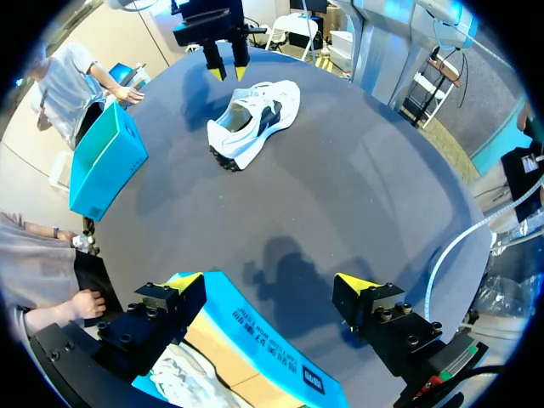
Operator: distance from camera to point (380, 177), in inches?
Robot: 13.5 inches
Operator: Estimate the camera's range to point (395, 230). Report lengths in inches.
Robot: 12.0 inches
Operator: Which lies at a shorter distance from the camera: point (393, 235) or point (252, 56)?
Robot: point (393, 235)
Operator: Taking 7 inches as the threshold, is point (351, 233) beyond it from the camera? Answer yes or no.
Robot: yes
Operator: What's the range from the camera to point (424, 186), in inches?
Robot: 12.7 inches
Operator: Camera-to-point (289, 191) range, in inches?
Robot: 14.0 inches
